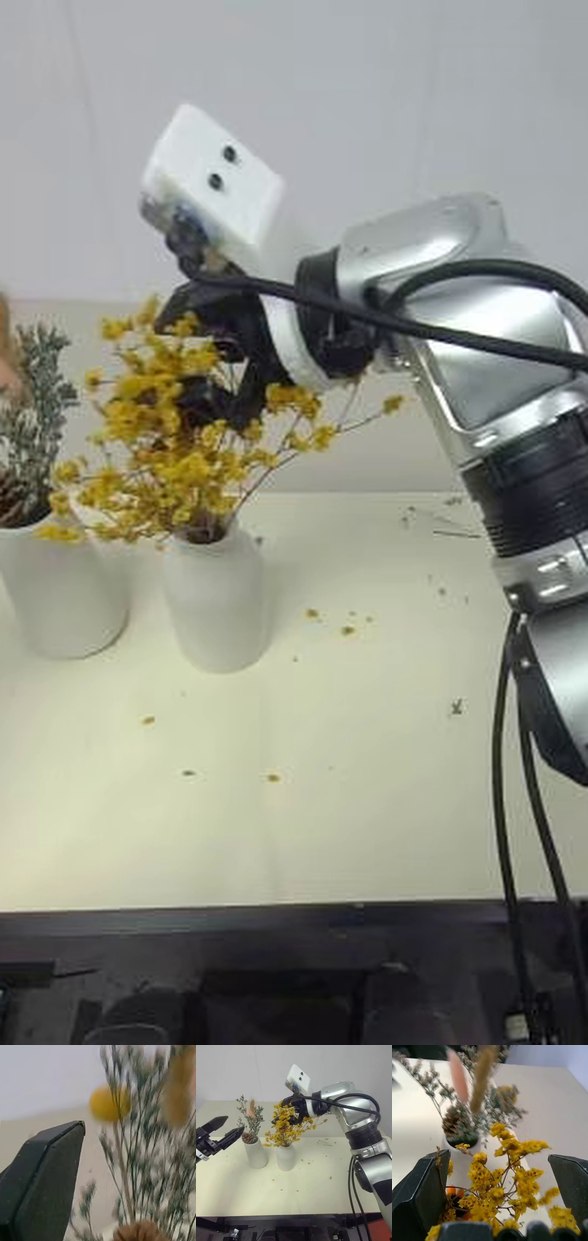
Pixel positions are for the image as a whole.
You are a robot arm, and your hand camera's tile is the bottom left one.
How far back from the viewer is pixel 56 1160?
8.0 cm

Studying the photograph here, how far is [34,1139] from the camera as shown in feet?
0.281

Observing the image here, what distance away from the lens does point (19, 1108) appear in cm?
68.2

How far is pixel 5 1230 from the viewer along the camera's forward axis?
64 millimetres

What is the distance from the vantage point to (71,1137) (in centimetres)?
9.2

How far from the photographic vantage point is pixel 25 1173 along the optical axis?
7.3 cm

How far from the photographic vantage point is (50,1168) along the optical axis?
77 mm

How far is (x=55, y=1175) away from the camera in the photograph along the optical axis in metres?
0.080
